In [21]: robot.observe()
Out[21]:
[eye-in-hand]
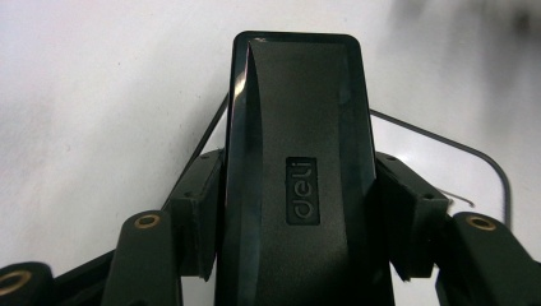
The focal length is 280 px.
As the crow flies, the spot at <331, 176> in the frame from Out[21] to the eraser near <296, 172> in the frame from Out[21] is 1.0 centimetres.
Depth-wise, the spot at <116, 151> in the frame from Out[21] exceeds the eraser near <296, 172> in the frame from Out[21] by 6.4 centimetres.
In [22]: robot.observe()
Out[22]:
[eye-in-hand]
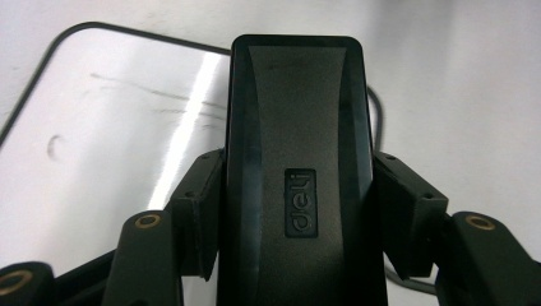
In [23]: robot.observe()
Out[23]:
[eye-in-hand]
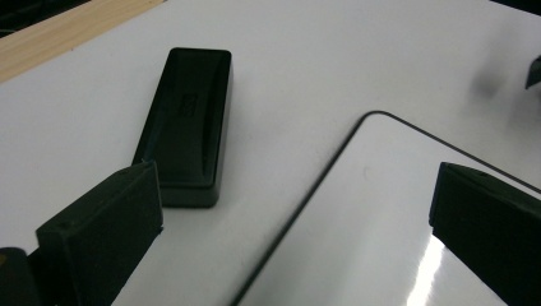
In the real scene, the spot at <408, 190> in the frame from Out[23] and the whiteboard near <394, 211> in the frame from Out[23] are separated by 2.1 centimetres, point to point.
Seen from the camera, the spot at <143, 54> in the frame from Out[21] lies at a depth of 16.7 centimetres.
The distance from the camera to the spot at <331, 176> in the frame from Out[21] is 7.8 centimetres.
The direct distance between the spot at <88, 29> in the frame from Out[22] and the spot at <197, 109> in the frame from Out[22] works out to 7.2 centimetres.
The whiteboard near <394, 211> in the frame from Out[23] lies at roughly 18.0 centimetres from the camera.
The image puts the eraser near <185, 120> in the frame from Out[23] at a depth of 17.6 centimetres.
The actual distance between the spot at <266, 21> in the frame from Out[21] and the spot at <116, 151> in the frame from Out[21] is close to 12.5 centimetres.
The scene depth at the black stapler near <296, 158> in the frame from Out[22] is 8.1 centimetres.
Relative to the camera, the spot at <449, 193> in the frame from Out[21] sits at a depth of 14.4 centimetres.
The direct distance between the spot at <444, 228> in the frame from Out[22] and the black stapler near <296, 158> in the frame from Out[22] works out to 4.0 centimetres.
